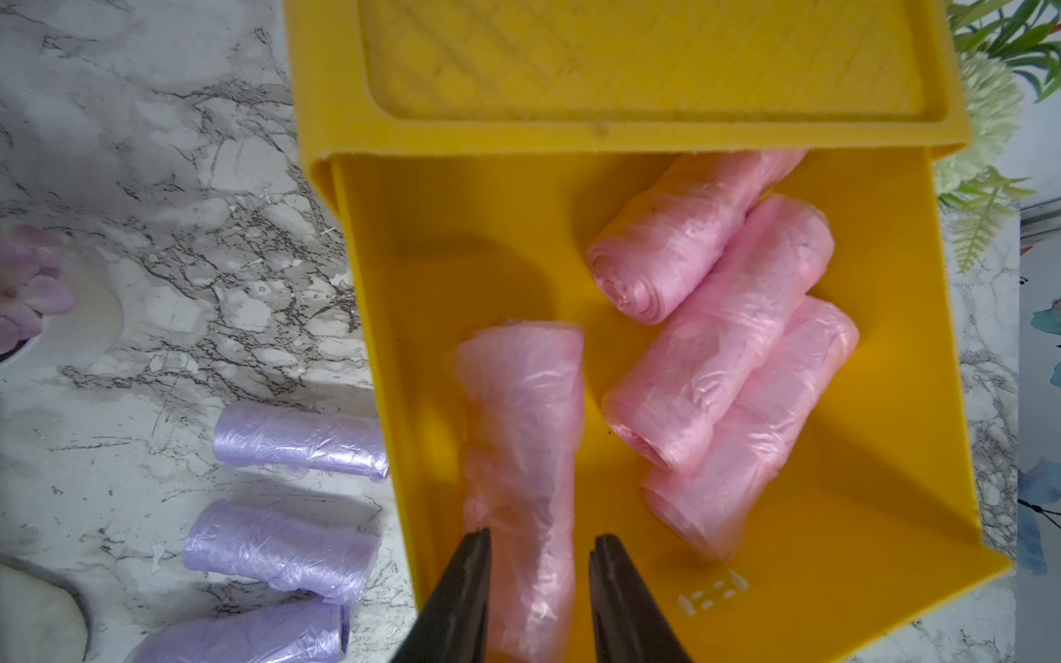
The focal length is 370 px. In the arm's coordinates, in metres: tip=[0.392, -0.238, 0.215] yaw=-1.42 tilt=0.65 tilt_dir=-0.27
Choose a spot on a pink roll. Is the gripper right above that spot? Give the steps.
Pink roll: pixel (654, 254)
Spot straight below the gripper: (535, 547)
Gap right in the image ≈ 0.045 m
Gap up in the image ≈ 0.080 m
Image right, in the arm's axes = (cos(yaw), sin(yaw)) = (cos(-1.42), sin(-1.42)) = (0.150, -0.989)
Image up, in the arm's axes = (-sin(yaw), cos(yaw)) = (0.989, 0.150)
Move = gap right × image right + gap up × image up = 0.045 × (0.150, -0.989) + 0.080 × (0.989, 0.150) = (0.086, -0.033) m
Goal = tip + move = (0.392, -0.238) + (0.086, -0.033) = (0.478, -0.271) m
Distance to move = √(0.086² + (-0.033)²) = 0.092 m
Lined up (within 0.02 m)? 0.092 ≥ 0.02, so no
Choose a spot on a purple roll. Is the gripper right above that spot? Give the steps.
Purple roll: pixel (260, 544)
Spot straight below the gripper: (535, 547)
Gap right in the image ≈ -0.118 m
Gap up in the image ≈ -0.047 m
Image right, in the arm's axes = (cos(yaw), sin(yaw)) = (cos(-1.42), sin(-1.42)) = (0.150, -0.989)
Image up, in the arm's axes = (-sin(yaw), cos(yaw)) = (0.989, 0.150)
Move = gap right × image right + gap up × image up = -0.118 × (0.150, -0.989) + (-0.047) × (0.989, 0.150) = (-0.064, 0.110) m
Goal = tip + move = (0.392, -0.238) + (-0.064, 0.110) = (0.328, -0.128) m
Distance to move = √((-0.064)² + 0.110²) = 0.127 m
Lined up (within 0.02 m)? 0.127 ≥ 0.02, so no
